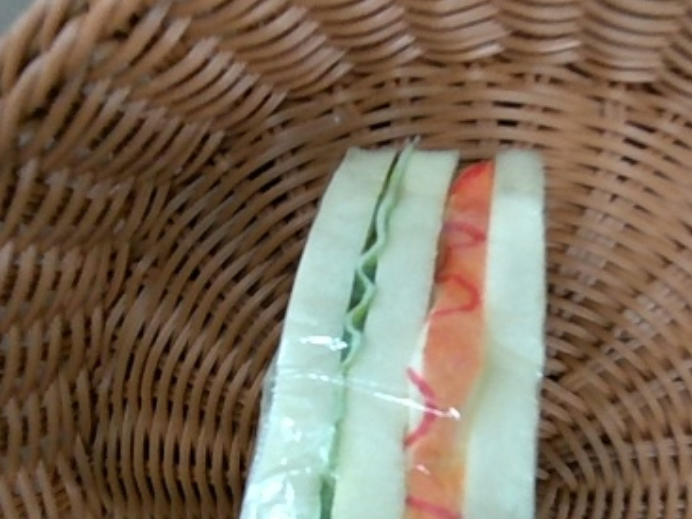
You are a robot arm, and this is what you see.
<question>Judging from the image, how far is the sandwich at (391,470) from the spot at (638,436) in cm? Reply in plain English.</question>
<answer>That's roughly 9.6cm.</answer>
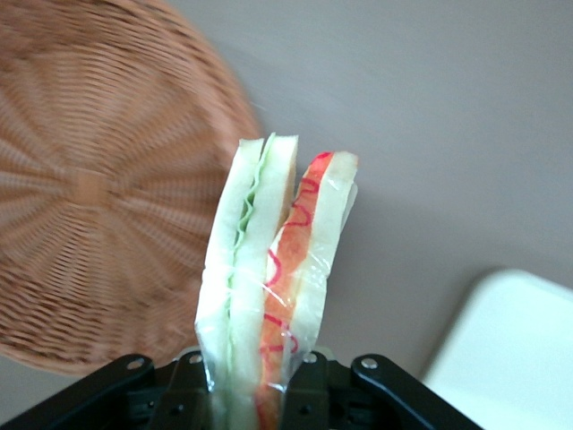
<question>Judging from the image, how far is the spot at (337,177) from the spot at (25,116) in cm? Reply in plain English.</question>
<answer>That's roughly 27.6cm.</answer>
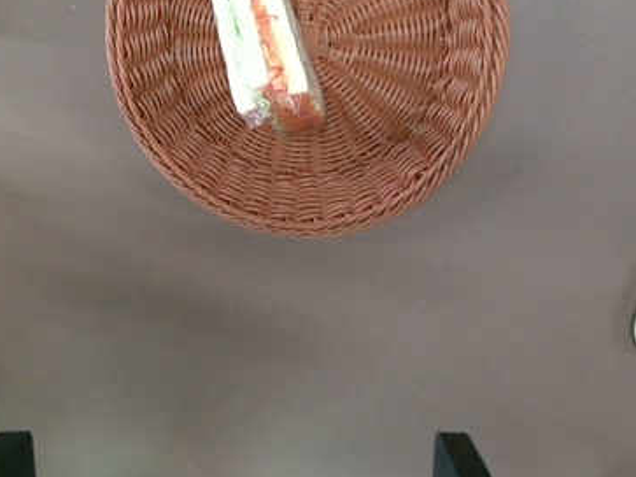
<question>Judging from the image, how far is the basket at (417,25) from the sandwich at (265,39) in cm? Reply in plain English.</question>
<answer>That's roughly 13.5cm.</answer>
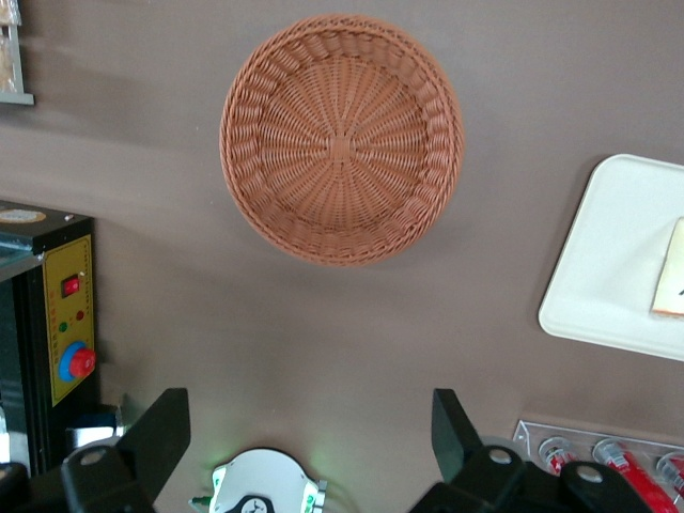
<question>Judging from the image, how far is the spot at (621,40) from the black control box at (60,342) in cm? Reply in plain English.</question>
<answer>That's roughly 81.5cm.</answer>
